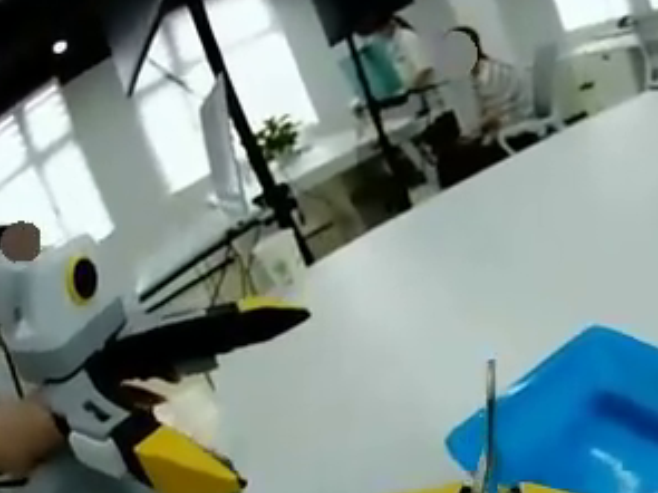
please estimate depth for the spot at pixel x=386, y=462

0.310 m

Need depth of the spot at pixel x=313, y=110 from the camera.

4.426 m

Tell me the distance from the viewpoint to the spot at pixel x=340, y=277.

0.691 m

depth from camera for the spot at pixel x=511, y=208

0.632 m

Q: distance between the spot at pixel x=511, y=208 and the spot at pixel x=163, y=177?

3.906 m

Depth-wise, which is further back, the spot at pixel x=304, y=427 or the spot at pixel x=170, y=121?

the spot at pixel x=170, y=121

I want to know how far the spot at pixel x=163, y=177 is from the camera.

4.063 m

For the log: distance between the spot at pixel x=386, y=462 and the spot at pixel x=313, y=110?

4.367 m

